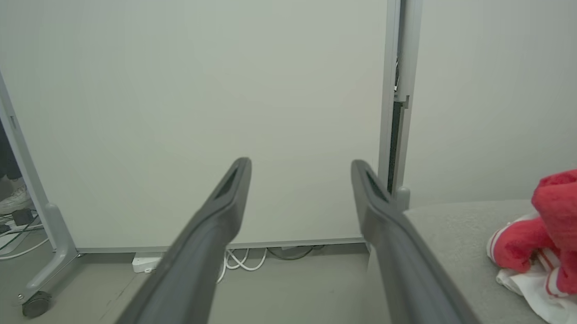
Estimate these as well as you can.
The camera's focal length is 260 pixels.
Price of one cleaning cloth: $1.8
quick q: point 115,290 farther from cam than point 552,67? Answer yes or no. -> yes
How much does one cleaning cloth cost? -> $1.8
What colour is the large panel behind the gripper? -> White or off-white.
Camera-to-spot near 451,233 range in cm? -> 35.7 cm
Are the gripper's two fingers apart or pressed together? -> The two fingers are apart, with the gripper open.
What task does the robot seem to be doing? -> It may be about to handle the cloth on the grey surface, but the photo doesn't make the task certain.
